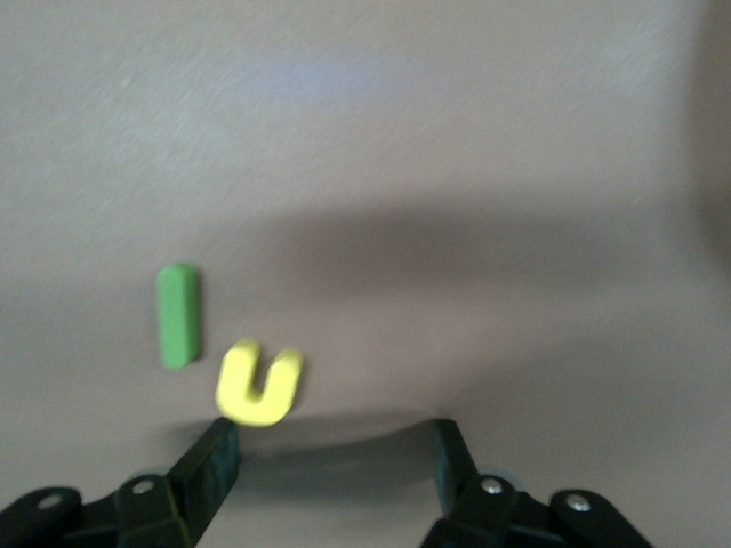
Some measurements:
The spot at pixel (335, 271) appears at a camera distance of 138 millimetres.
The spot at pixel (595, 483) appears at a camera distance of 155 millimetres.
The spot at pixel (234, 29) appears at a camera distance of 124 millimetres.
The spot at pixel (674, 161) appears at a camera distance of 133 millimetres.
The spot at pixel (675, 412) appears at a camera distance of 149 millimetres.
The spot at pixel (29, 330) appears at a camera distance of 141 millimetres.
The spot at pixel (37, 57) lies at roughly 125 millimetres from the camera.
